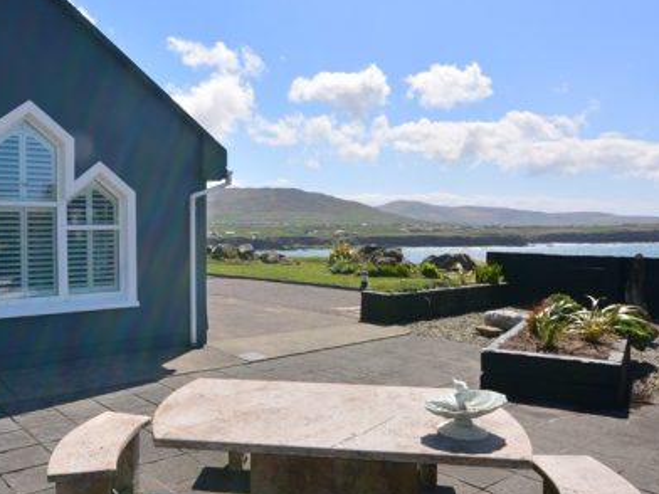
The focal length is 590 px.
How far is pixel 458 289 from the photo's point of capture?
14.8m

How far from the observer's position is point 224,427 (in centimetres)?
391

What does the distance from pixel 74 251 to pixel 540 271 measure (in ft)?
37.8

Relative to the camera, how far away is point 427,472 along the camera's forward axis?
5.09 meters

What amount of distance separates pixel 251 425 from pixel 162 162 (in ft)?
21.2

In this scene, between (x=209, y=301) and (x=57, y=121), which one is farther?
(x=209, y=301)

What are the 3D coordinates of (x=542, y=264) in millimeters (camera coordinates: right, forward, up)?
(5121, 15708, -420)

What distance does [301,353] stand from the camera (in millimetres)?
9667

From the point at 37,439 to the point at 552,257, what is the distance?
518 inches

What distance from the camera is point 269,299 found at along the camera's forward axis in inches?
637

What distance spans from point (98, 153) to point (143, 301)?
2477 millimetres

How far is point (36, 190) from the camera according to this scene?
26.6 ft

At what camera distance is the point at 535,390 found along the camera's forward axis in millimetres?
7918

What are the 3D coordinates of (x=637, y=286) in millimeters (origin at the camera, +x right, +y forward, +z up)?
(6628, 14301, -849)

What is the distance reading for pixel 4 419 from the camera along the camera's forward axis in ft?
19.4

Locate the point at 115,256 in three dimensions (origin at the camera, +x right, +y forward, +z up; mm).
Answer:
(-3483, 9172, -155)

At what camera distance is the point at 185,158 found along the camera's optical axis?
9771mm

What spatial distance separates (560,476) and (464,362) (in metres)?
5.79

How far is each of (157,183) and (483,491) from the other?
6.66m

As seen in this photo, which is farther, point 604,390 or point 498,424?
point 604,390

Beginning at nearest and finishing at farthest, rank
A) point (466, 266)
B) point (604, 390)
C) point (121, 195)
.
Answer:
point (604, 390)
point (121, 195)
point (466, 266)

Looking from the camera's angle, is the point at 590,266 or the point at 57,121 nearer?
the point at 57,121

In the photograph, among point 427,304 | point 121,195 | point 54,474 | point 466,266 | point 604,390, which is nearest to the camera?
point 54,474
